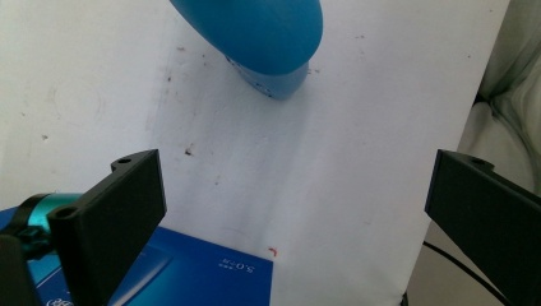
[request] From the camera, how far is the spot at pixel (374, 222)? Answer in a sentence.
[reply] The distance from the camera to the spot at pixel (374, 222) is 28.4 cm.
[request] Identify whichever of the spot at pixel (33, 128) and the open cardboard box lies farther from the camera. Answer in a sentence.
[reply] This photo doesn't show any open cardboard box.
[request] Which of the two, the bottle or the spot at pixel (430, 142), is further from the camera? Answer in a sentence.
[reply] Of the two, the bottle and the spot at pixel (430, 142), the farther is the spot at pixel (430, 142).
